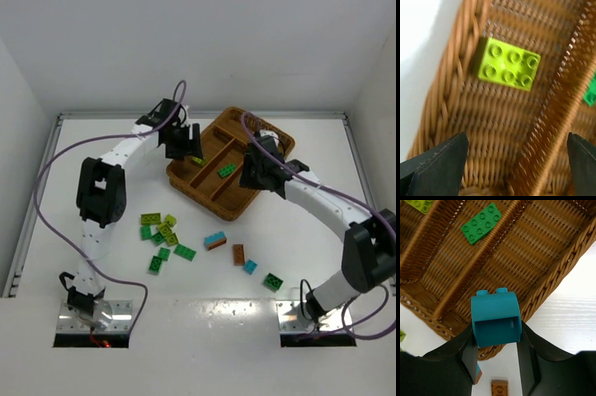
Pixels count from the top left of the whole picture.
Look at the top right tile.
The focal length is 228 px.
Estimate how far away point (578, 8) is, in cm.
21.0
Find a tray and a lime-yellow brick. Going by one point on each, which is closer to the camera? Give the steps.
Tray: at (464, 33), depth ≈ 12.9 cm
Lime-yellow brick: at (508, 64), depth ≈ 18.2 cm
Depths: 12.9 < 18.2
Closer: tray
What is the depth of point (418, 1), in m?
0.164
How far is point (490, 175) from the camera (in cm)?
23.1
